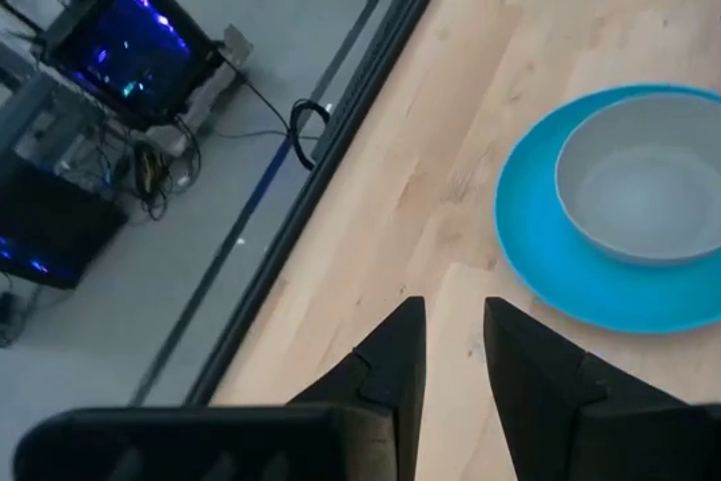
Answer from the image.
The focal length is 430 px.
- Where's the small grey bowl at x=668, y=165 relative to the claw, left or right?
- Right.
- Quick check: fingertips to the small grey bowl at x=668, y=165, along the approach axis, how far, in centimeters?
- About 30.6 cm.
